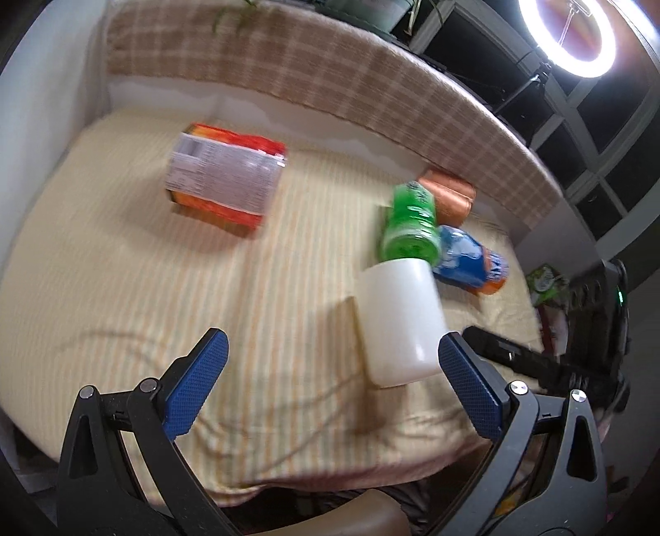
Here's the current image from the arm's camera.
Question: Find the depth of the striped yellow cloth at pixel column 124, row 289.
(A) 15.8cm
(B) 32.1cm
Answer: (A) 15.8cm

Question: which is deeper the surface at column 529, row 339 or the surface at column 291, row 444
(A) the surface at column 291, row 444
(B) the surface at column 529, row 339
Answer: (B) the surface at column 529, row 339

Question: How far away does the surface at column 194, row 296 sit from the point where this was shot?
(A) 37.4cm
(B) 26.4cm
(C) 18.6cm
Answer: (C) 18.6cm

Question: Can you tell how far the surface at column 201, row 387 is from the camera?
(A) 7.9cm
(B) 3.8cm
Answer: (A) 7.9cm

Question: Depth of the surface at column 375, row 457 from the viewer?
(A) 8.4cm
(B) 16.8cm
Answer: (B) 16.8cm

